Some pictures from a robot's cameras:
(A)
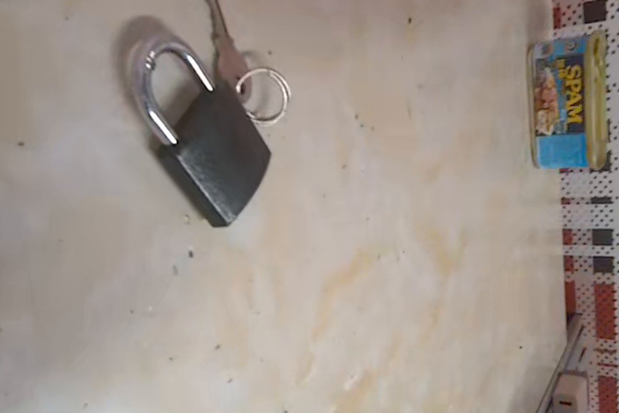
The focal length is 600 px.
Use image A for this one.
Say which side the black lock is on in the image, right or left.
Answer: left
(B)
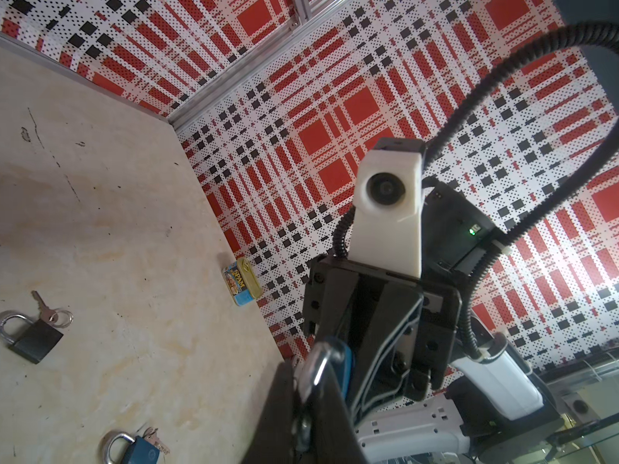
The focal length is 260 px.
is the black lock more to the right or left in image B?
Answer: left
